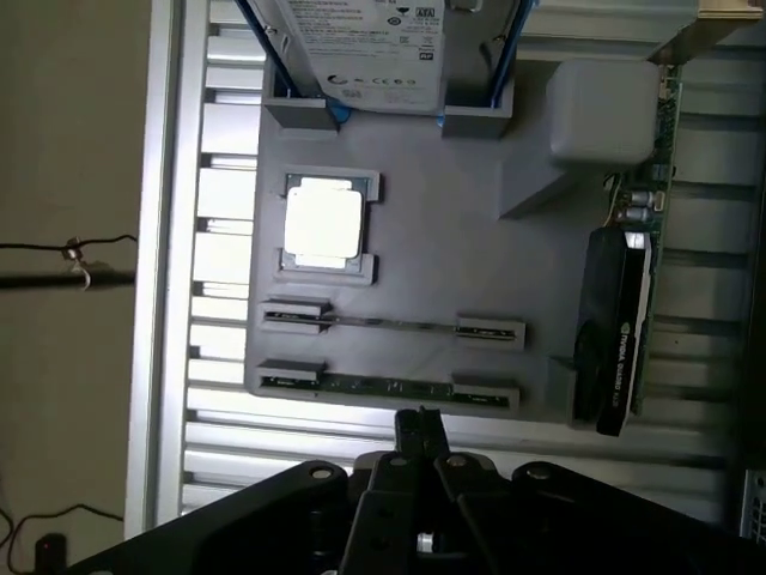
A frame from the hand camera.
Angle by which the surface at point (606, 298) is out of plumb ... 2 degrees
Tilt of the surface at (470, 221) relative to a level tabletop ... 0 degrees
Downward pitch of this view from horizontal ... 83 degrees
